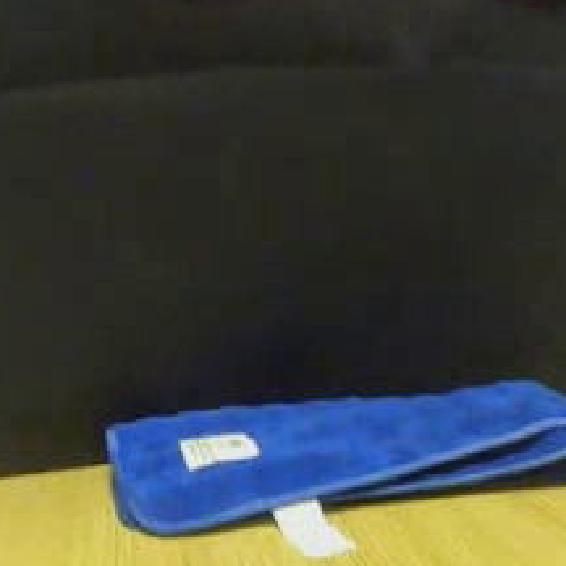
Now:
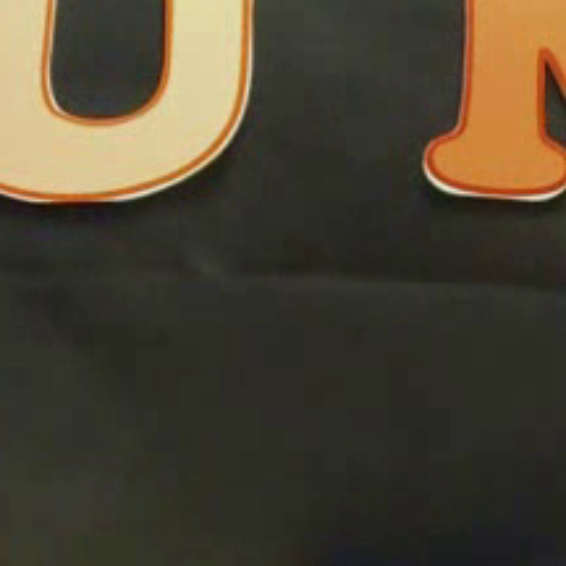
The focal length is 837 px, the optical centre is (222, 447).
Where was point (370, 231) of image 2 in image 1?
[102, 32]
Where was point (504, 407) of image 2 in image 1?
[280, 203]
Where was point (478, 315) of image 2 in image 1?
[234, 108]
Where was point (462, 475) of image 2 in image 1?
[246, 283]
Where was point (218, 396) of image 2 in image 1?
out of view
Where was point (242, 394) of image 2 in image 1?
out of view
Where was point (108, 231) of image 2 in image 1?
out of view
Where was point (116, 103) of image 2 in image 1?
out of view
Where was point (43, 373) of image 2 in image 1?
out of view
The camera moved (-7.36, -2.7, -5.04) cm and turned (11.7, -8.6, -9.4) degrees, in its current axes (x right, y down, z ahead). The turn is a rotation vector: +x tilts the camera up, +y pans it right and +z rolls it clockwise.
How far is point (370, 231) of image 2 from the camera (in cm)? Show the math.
In image 1: (102, 32)
Lens distortion: too large to triangulate
Depth ≈ 63.5 cm
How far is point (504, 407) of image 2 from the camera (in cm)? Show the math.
In image 1: (280, 203)
Lens distortion: too large to triangulate
Depth ≈ 64.3 cm
